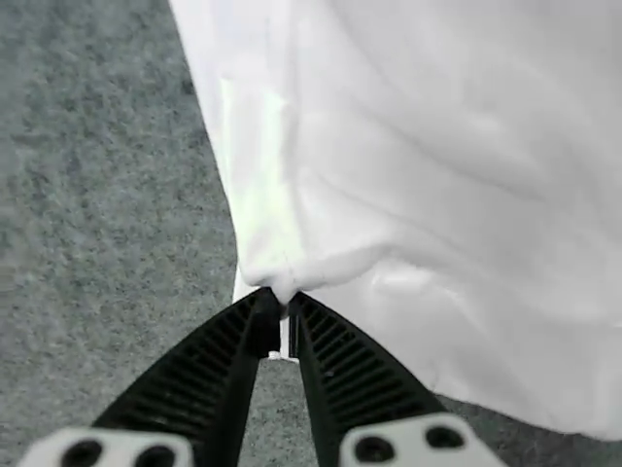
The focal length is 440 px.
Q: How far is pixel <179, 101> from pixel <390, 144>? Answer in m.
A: About 0.064 m.
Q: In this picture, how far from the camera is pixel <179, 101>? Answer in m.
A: Looks like 0.132 m.
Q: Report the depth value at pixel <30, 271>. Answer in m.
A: Roughly 0.156 m from the viewpoint.
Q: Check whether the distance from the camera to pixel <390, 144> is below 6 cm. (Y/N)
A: N
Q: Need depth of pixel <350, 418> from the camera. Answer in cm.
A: The depth is 8.4 cm.
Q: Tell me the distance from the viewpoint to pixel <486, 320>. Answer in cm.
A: 15.4 cm or so.
